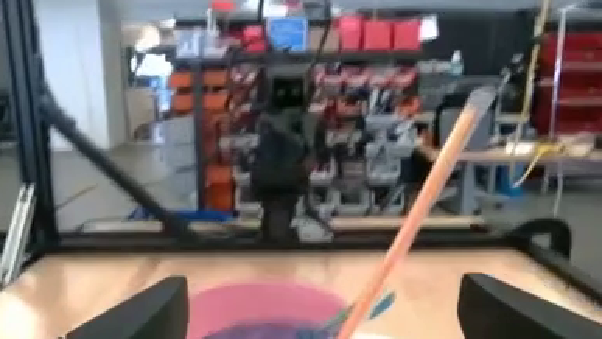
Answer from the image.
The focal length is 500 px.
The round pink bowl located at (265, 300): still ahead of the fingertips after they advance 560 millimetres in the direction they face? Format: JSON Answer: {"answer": false}
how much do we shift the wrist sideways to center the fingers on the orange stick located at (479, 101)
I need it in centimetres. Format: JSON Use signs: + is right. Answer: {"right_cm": 9.7}
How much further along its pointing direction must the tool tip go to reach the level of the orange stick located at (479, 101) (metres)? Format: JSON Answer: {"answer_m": 0.169}
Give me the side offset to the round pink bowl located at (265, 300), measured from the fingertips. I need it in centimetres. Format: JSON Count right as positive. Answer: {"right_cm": -1.9}
